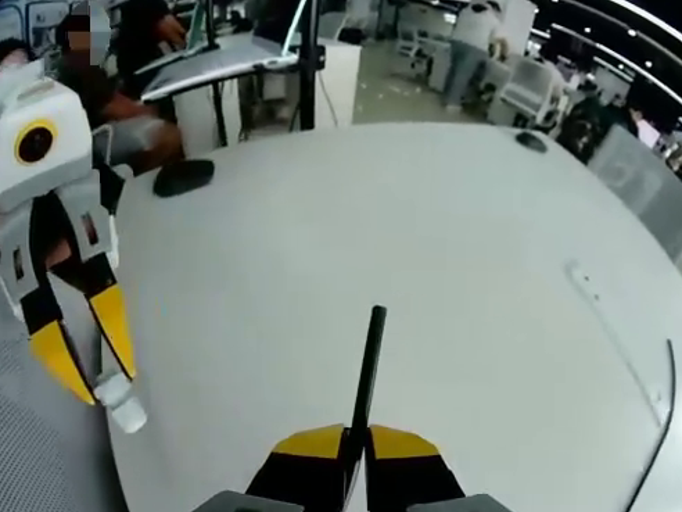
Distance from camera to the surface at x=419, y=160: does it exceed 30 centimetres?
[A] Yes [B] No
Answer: A
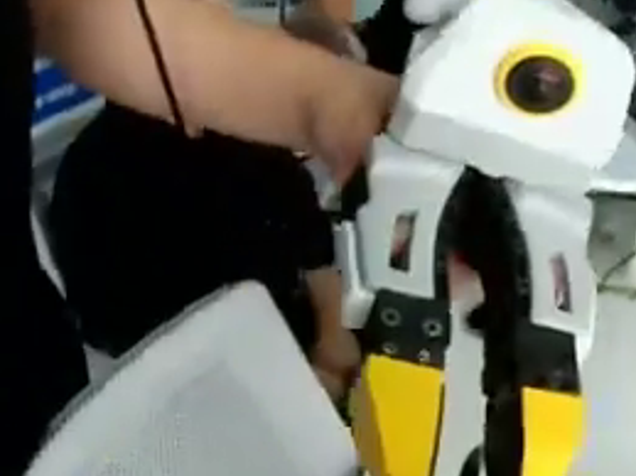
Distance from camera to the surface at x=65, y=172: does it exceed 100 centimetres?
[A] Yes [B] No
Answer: B
